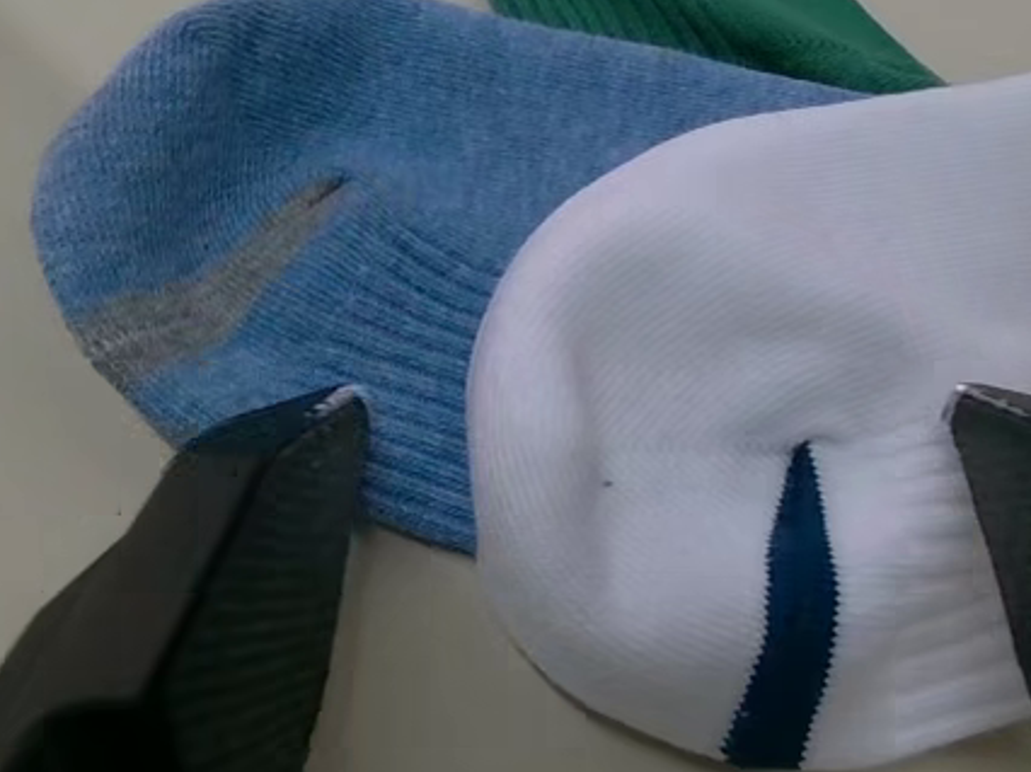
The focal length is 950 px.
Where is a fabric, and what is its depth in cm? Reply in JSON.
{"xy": [734, 550], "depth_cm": 9.9}
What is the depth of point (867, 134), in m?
0.124
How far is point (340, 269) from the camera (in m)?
0.113
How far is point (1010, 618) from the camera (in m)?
0.097
